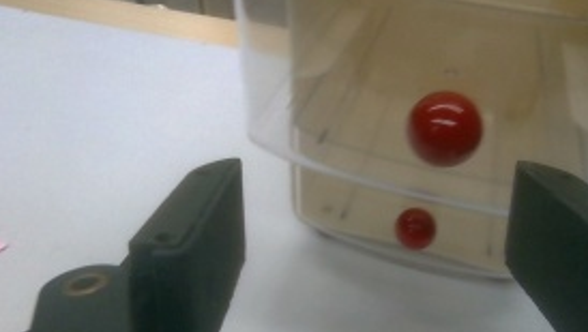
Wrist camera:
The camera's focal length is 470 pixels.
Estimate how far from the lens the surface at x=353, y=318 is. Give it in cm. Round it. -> Depth: 22 cm.
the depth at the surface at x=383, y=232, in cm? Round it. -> Maybe 23 cm.
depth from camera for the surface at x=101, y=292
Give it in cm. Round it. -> 7 cm, roughly.
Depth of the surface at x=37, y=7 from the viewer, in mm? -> 529 mm from the camera.
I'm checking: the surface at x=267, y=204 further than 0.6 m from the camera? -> no
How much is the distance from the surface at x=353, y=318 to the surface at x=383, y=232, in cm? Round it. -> 4 cm or so.
